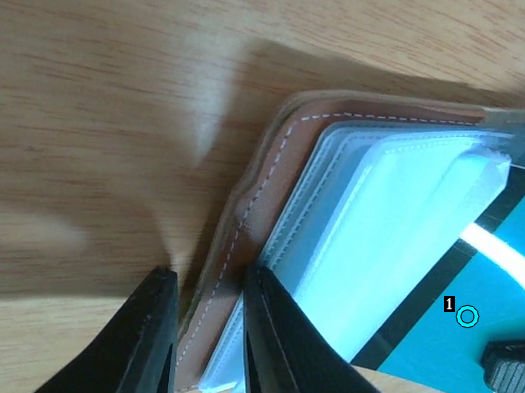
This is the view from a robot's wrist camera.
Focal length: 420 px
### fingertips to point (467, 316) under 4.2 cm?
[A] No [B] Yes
A

